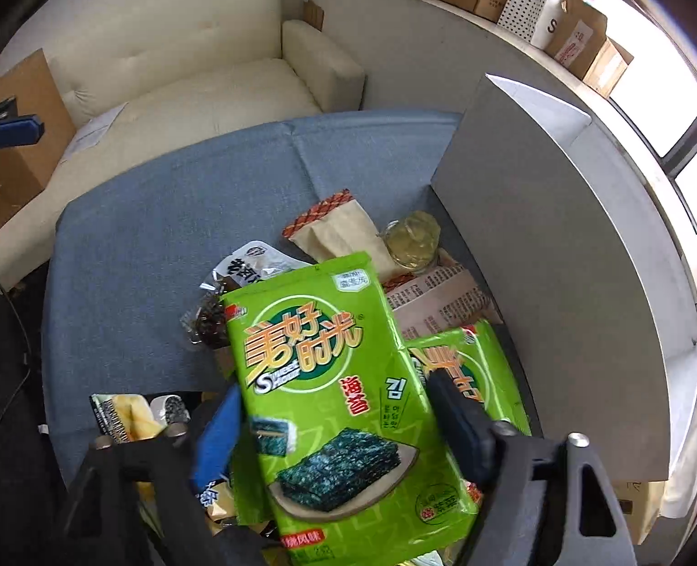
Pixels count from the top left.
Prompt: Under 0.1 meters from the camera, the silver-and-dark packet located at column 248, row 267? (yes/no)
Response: no

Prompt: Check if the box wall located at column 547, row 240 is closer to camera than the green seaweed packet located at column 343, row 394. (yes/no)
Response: no

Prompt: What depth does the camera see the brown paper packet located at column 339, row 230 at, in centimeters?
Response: approximately 18.2 centimeters

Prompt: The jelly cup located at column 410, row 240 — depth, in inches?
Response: approximately 7.4 inches

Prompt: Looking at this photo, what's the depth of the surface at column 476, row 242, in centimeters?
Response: approximately 20.3 centimeters

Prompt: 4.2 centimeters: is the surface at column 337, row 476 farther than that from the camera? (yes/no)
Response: yes

